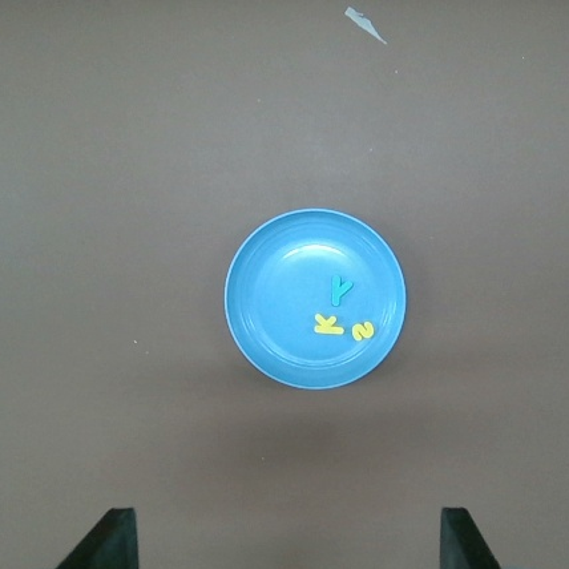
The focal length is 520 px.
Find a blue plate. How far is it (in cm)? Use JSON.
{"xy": [293, 286], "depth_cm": 57.5}
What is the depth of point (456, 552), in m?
0.13
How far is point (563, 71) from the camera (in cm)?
54.5
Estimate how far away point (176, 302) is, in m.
0.59
